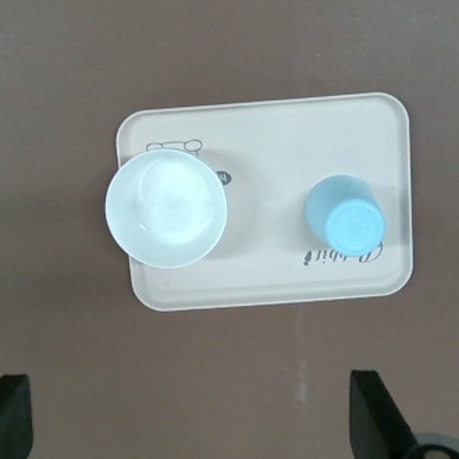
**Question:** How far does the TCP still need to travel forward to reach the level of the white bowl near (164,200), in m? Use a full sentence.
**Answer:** Counting only the direction the gripper points, the white bowl near (164,200) is ahead of the jaw tips by 0.402 metres.

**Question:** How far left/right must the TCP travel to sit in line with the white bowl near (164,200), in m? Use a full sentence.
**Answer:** Centering the tool tip on the white bowl near (164,200) calls for a sideways translation of 0.055 metres left.

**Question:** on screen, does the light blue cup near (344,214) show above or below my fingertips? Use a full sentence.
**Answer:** The light blue cup near (344,214) appears above the fingertips in the picture.

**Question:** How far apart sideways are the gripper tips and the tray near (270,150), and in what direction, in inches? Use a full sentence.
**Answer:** The left-right offset of the tray near (270,150) with respect to the end effector is 2.2 inches right.

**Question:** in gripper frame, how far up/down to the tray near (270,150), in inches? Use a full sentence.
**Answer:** The TCP, moving up or down in the end effector's frame to center on the tray near (270,150), needs to go 2.2 inches up.

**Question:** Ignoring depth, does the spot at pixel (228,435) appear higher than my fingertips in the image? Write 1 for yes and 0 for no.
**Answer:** 0.

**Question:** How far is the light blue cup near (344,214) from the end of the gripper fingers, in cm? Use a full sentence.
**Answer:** From the fingertips, the distance to the light blue cup near (344,214) comes to 34.5 centimetres.

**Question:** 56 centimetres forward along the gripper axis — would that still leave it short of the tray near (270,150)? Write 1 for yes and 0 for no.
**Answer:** 0

